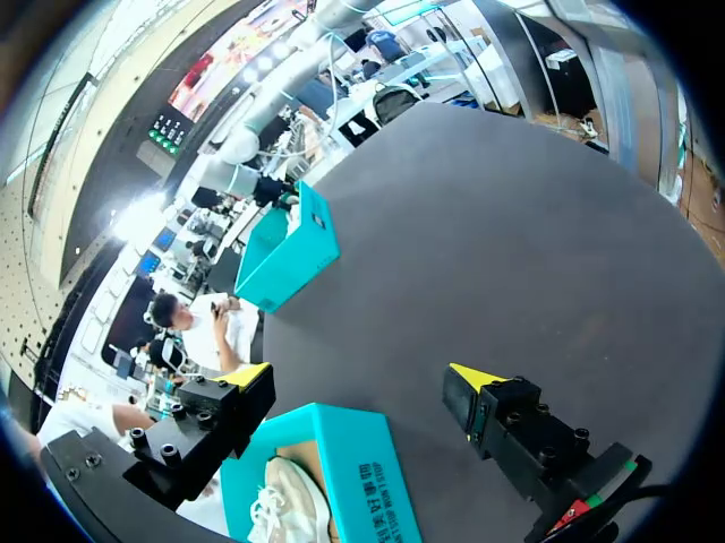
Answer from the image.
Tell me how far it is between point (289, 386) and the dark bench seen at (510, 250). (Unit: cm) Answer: 52.3 centimetres
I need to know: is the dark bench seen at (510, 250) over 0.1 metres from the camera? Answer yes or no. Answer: yes
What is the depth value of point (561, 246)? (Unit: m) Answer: 0.267 metres
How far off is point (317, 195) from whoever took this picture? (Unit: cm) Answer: 82.9 centimetres
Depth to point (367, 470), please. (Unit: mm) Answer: 217 millimetres
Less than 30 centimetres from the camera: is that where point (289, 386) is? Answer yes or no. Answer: no
